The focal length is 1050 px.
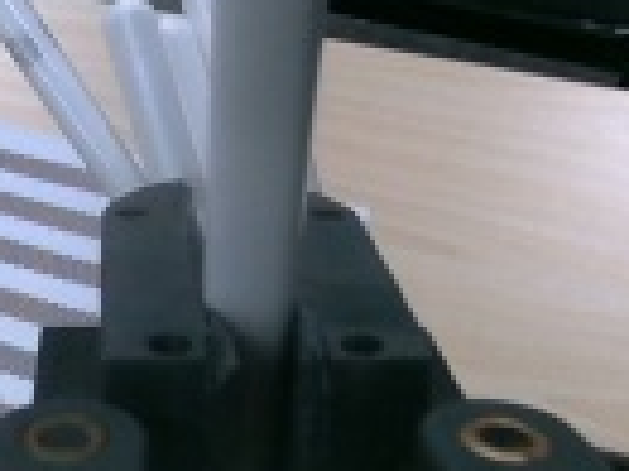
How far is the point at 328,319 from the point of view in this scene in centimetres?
8.4

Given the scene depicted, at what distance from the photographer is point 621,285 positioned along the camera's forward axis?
39.6cm

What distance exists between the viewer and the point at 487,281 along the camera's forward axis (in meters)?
0.393

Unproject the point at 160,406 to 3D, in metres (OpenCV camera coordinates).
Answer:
(-0.012, 0.013, 0.079)

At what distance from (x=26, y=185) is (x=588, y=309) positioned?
8.50 inches

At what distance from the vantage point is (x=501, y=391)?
361 millimetres

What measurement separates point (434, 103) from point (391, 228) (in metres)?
0.078

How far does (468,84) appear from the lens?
18.52 inches

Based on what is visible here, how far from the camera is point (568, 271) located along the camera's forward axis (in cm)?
39.9

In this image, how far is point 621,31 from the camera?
3.053ft

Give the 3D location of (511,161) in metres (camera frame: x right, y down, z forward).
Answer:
(0.076, -0.030, 0.438)

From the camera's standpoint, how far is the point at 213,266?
0.086 meters

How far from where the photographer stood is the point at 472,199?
421 mm

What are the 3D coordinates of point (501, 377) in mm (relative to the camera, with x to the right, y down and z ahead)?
(60, 47, 365)

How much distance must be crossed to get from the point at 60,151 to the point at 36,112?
0.028m

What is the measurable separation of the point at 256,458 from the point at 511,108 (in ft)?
1.270

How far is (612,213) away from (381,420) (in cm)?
35.8
